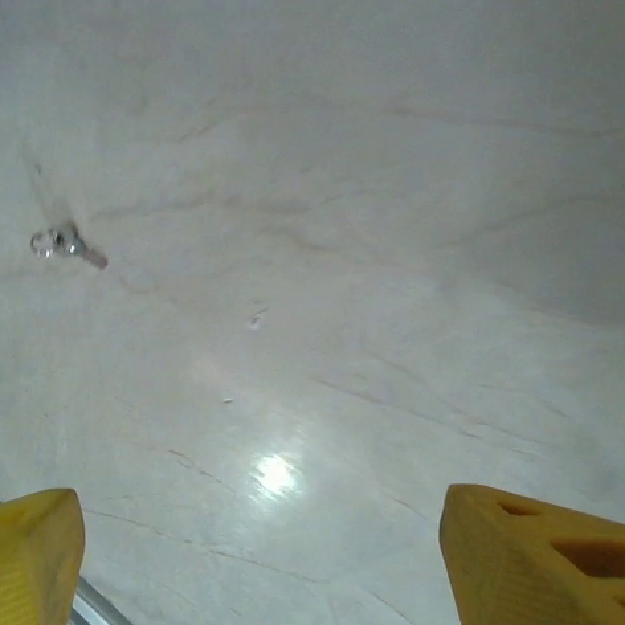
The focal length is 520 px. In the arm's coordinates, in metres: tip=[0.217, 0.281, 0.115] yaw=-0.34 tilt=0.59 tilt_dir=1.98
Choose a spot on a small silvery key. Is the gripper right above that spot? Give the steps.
Small silvery key: at (69, 244)
Going straight down, the gripper lands at: (380, 405)
Error right in the image ≈ -0.146 m
Error up in the image ≈ 0.066 m
Image right, in the arm's axes = (cos(yaw), sin(yaw)) = (cos(-0.34), sin(-0.34)) = (0.943, -0.333)
Image up, in the arm's axes = (-sin(yaw), cos(yaw)) = (0.333, 0.943)
Move = error right · image right + error up · image up = -0.146 · (0.943, -0.333) + 0.066 · (0.333, 0.943) = (-0.116, 0.111) m
Target = tip + move = (0.217, 0.281) + (-0.116, 0.111) = (0.101, 0.392) m
Distance to move = √((-0.116)² + 0.111²) = 0.161 m
Lined up (within 0.02 m)? 0.161 ≥ 0.02, so no
